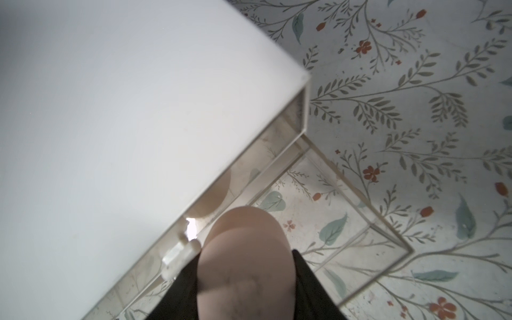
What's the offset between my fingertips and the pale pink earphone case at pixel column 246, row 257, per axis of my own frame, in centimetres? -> left 0.1 cm / up 2.2 cm / back 1.5 cm
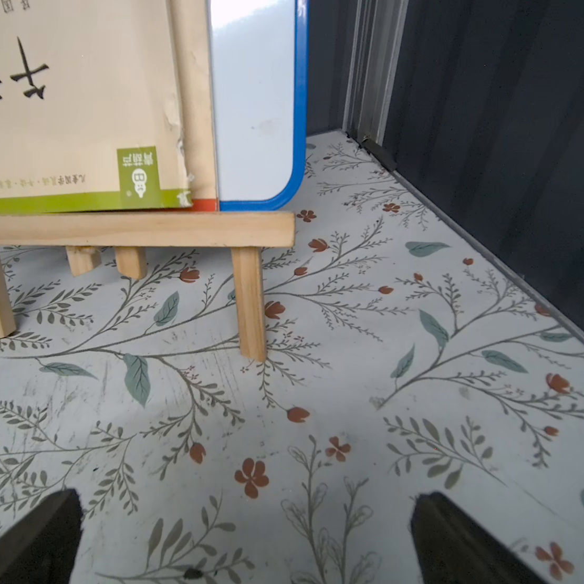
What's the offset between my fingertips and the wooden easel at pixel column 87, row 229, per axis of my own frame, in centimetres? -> left 7.8 cm / up 4.5 cm / forward 10.1 cm
